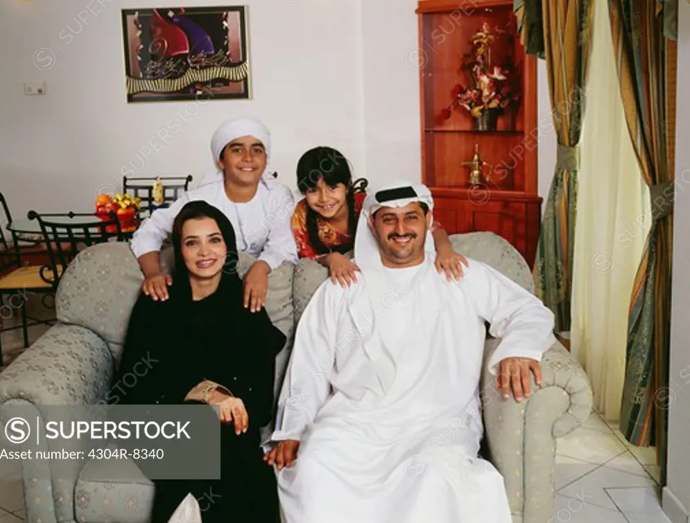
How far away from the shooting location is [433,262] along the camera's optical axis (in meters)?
2.94

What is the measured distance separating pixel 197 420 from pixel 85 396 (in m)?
0.42

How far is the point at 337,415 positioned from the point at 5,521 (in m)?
1.40

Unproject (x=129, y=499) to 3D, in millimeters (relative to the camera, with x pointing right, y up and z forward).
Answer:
(-621, -687, 2566)

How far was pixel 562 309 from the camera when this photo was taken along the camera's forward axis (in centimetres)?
461

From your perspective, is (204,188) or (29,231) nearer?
(204,188)

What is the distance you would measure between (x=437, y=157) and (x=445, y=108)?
1.14 feet

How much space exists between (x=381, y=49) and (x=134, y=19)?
1.89 m

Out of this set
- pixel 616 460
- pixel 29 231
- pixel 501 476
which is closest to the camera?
pixel 501 476

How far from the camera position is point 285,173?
689 centimetres

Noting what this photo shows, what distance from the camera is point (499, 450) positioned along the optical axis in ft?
8.43

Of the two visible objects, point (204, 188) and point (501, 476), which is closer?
point (501, 476)

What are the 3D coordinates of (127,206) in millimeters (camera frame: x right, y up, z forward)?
(-1332, 336, 5463)

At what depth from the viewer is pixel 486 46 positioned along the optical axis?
5.91m

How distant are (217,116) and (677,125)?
447cm

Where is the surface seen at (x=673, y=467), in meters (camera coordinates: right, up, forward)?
(1.15, -0.72, 3.11)

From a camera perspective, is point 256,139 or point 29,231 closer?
point 256,139

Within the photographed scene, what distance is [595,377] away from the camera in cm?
419

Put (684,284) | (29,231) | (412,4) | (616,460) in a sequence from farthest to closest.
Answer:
(412,4) → (29,231) → (616,460) → (684,284)

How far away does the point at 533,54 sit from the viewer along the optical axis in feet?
15.6

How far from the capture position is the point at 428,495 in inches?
94.6

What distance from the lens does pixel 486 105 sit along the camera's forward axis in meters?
5.91

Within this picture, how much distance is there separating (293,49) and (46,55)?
186 cm
